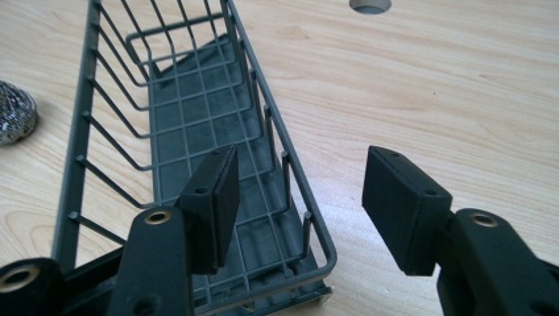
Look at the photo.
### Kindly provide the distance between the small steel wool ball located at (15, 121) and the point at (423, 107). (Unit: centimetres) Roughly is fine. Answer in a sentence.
The segment joining the small steel wool ball located at (15, 121) and the point at (423, 107) has a length of 36 centimeters.

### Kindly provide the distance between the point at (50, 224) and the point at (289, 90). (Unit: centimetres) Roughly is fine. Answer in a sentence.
The segment joining the point at (50, 224) and the point at (289, 90) has a length of 22 centimeters.

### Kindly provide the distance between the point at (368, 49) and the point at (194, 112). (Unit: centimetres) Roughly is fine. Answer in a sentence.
The segment joining the point at (368, 49) and the point at (194, 112) has a length of 19 centimeters.

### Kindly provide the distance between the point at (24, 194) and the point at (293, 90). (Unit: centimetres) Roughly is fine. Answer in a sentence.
The segment joining the point at (24, 194) and the point at (293, 90) has a length of 24 centimeters.

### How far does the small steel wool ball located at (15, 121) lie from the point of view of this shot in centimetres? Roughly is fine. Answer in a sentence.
In this image, the depth of the small steel wool ball located at (15, 121) is roughly 25 centimeters.

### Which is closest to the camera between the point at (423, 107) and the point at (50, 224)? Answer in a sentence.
In the comparison between the point at (423, 107) and the point at (50, 224), the closer to the camera is the point at (50, 224).

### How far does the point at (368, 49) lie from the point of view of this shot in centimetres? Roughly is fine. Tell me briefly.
The depth of the point at (368, 49) is 29 centimeters.

